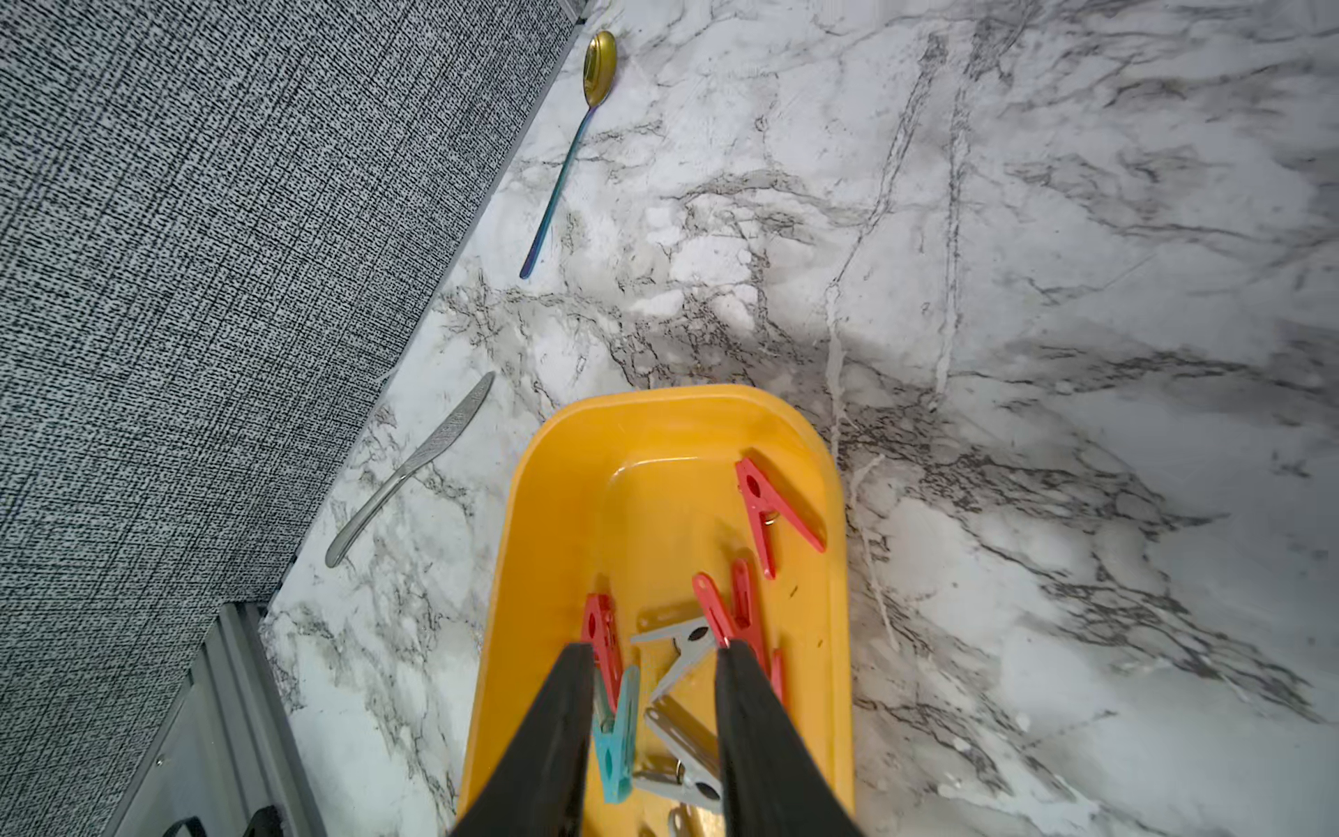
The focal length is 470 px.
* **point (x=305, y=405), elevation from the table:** 0.7 in.
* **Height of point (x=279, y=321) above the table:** 2.8 in.
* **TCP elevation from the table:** 5.9 in.
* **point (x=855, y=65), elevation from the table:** 0.0 in.
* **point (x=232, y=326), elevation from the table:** 3.9 in.
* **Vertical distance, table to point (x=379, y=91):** 3.4 in.
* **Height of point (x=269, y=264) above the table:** 3.9 in.
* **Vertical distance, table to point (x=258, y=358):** 2.9 in.
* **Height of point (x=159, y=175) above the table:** 7.1 in.
